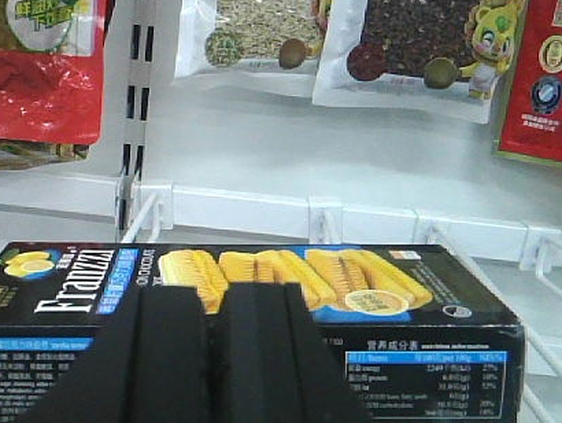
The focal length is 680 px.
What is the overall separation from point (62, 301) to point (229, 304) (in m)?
0.153

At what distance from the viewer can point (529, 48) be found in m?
0.512

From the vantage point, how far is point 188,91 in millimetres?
529

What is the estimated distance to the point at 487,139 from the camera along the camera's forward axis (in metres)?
0.549

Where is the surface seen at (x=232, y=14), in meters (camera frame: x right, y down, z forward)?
(-0.032, -0.129, 0.437)

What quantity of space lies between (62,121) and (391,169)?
264 mm

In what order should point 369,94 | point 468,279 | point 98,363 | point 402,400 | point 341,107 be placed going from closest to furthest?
point 98,363, point 402,400, point 468,279, point 369,94, point 341,107

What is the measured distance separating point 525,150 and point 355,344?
347mm

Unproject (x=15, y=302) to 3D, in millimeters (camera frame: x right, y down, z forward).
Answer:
(-95, 33, 239)

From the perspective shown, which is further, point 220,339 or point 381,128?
point 381,128

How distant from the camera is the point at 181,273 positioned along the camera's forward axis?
0.889 feet

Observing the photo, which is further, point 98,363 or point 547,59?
point 547,59

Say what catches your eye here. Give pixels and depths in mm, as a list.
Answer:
- black biscuit box (51, 366): 225 mm

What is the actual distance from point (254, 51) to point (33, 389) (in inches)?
11.32

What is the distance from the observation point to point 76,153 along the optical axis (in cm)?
46.9

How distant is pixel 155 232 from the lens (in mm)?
534

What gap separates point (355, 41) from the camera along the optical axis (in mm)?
466

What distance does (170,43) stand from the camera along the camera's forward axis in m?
0.516
